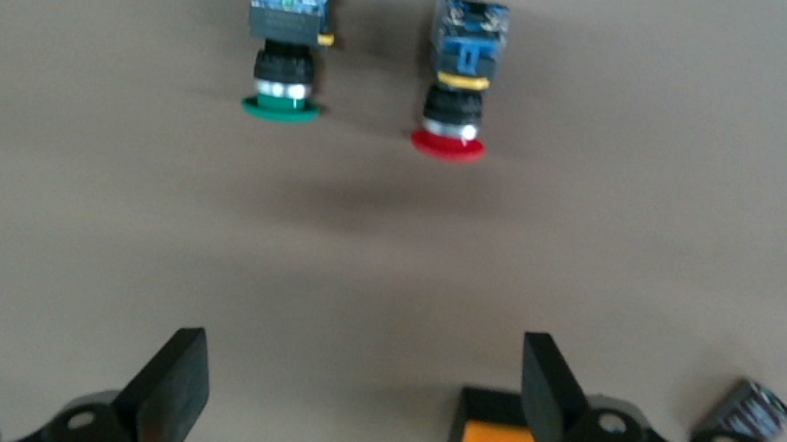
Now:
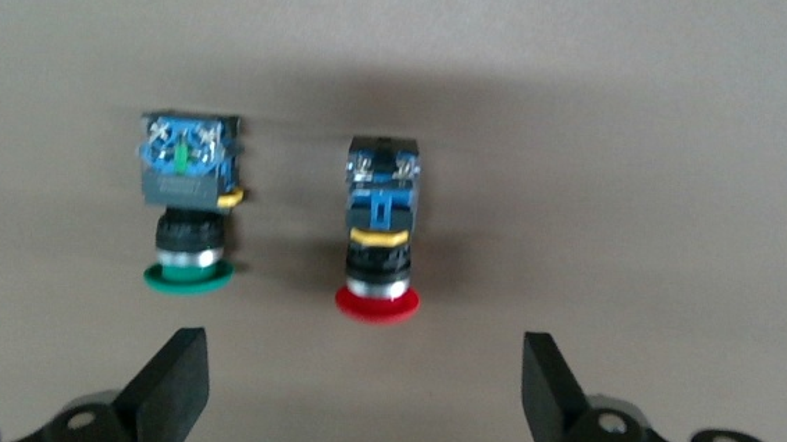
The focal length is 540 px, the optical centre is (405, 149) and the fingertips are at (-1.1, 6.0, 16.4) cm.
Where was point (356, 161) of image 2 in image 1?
[451, 9]
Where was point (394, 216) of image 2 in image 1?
[480, 63]
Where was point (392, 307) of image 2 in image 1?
[462, 147]
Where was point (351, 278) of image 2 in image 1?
[427, 119]
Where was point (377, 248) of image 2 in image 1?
[462, 89]
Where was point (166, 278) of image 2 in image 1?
[261, 106]
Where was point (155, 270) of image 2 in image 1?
[251, 99]
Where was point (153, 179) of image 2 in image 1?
[261, 12]
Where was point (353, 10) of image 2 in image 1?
out of view
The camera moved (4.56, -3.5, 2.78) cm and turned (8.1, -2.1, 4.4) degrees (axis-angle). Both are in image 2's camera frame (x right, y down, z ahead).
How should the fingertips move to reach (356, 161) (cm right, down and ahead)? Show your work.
Same point in image 1: (451, 9)
Lens distortion: small
Without the rotation = (451, 9) rotated by (-8.1, 2.1, -4.4) degrees = (462, 84)
Disparity in x = 462 - 356 = 106 px
Pixels from centre = 462 - 405 = 57 px
Depth = (focal length · move right - pixels from centre · move ahead) / disparity = (540 · 4.56 - 57 · 2.78) / 106 = (2462.4 - 158.46) / 106 = 2303.94 / 106 = 21.7 cm
Right of the camera = (x - centre x) · depth / focal length = (356 - 405) · 21.7 / 540 = -2.0 cm
Down from the camera = (y - centre y) · depth / focal length = (161 - 149) · 21.7 / 540 = 0.5 cm
Offset = (right, down, depth) - fingertips = (-2.0, 0.5, 21.7) - (-1.1, 6.0, 16.4) = (-0.9, -5.5, 5.3) cm
If I closed now, would that point be between the fingertips? no
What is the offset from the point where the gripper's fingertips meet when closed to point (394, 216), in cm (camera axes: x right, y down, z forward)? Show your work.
Same point in image 1: (480, 63)
Lens distortion: small
Without the rotation = (480, 63) rotated by (-8.1, 2.1, -4.4) degrees = (495, 134)
Disparity in x = 495 - 394 = 101 px
Pixels from centre = 495 - 405 = 90 px
Depth = (focal length · move right - pixels from centre · move ahead) / disparity = (540 · 4.56 - 90 · 2.78) / 101 = (2462.4 - 250.2) / 101 = 2212.2 / 101 = 21.9 cm
Right of the camera = (x - centre x) · depth / focal length = (394 - 405) · 21.9 / 540 = -0.4 cm
Down from the camera = (y - centre y) · depth / focal length = (216 - 149) · 21.9 / 540 = 2.7 cm
Offset = (right, down, depth) - fingertips = (-0.4, 2.7, 21.9) - (-1.1, 6.0, 16.4) = (0.7, -3.3, 5.5) cm
If I closed now, would that point be between the fingertips? no
